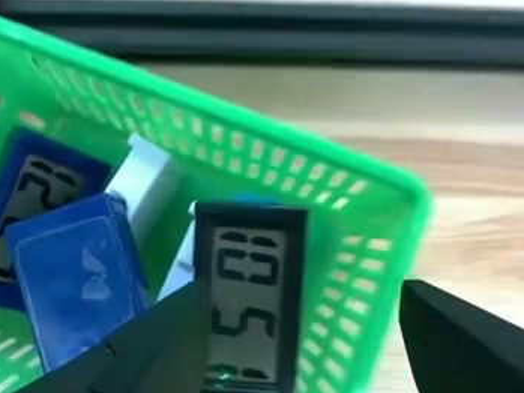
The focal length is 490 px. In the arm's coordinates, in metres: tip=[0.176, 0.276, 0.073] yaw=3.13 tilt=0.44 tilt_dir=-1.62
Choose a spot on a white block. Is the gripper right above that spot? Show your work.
White block: at (140, 177)
Going straight down, the gripper lands at: (296, 287)
Error right in the image ≈ -0.049 m
Error up in the image ≈ 0.035 m
Image right, in the arm's axes = (cos(yaw), sin(yaw)) = (cos(3.13), sin(3.13)) = (-1.000, 0.012)
Image up, in the arm's axes = (-sin(yaw), cos(yaw)) = (-0.012, -1.000)
Move = error right × image right + error up × image up = -0.049 × (-1.000, 0.012) + 0.035 × (-0.012, -1.000) = (0.049, -0.036) m
Goal = tip + move = (0.176, 0.276) + (0.049, -0.036) = (0.225, 0.240) m
Length of the move = √(0.049² + (-0.036)²) = 0.061 m
Lined up (within 0.02 m)? 0.061 ≥ 0.02, so no
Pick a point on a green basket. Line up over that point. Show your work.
Green basket: at (382, 195)
Going straight down, the gripper lands at: (296, 287)
Error right in the image ≈ 0.028 m
Error up in the image ≈ 0.028 m
Image right, in the arm's axes = (cos(yaw), sin(yaw)) = (cos(3.13), sin(3.13)) = (-1.000, 0.012)
Image up, in the arm's axes = (-sin(yaw), cos(yaw)) = (-0.012, -1.000)
Move = error right × image right + error up × image up = 0.028 × (-1.000, 0.012) + 0.028 × (-0.012, -1.000) = (-0.028, -0.028) m
Goal = tip + move = (0.176, 0.276) + (-0.028, -0.028) = (0.148, 0.248) m
Length of the move = √((-0.028)² + (-0.028)²) = 0.040 m
Lined up before moving (within 0.02 m)? 0.040 ≥ 0.02, so no
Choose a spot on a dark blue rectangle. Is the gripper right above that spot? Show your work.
Dark blue rectangle: at (80, 276)
Going straight down, the gripper lands at: (296, 287)
Error right in the image ≈ -0.063 m
Error up in the image ≈ 0.003 m
Image right, in the arm's axes = (cos(yaw), sin(yaw)) = (cos(3.13), sin(3.13)) = (-1.000, 0.012)
Image up, in the arm's axes = (-sin(yaw), cos(yaw)) = (-0.012, -1.000)
Move = error right × image right + error up × image up = -0.063 × (-1.000, 0.012) + 0.003 × (-0.012, -1.000) = (0.063, -0.004) m
Goal = tip + move = (0.176, 0.276) + (0.063, -0.004) = (0.239, 0.272) m
Length of the move = √(0.063² + (-0.004)²) = 0.063 m
Lined up (within 0.02 m)? 0.063 ≥ 0.02, so no
